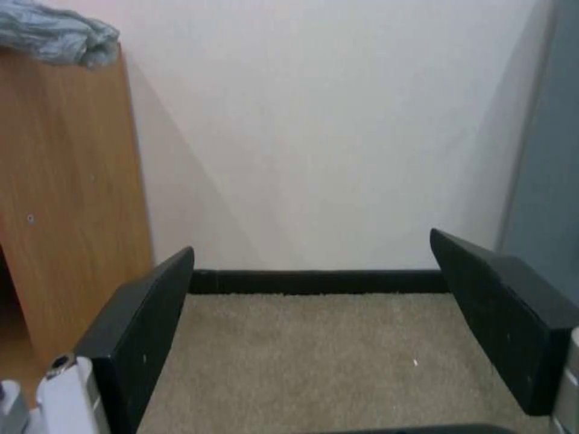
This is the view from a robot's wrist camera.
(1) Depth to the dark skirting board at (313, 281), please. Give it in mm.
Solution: approximately 783 mm
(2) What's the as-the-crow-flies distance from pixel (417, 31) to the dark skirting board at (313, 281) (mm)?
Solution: approximately 496 mm
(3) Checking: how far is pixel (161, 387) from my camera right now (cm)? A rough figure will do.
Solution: approximately 59 cm
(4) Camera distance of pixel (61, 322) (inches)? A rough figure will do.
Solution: approximately 16 in
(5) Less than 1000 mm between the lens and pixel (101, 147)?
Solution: yes
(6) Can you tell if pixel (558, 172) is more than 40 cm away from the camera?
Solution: yes
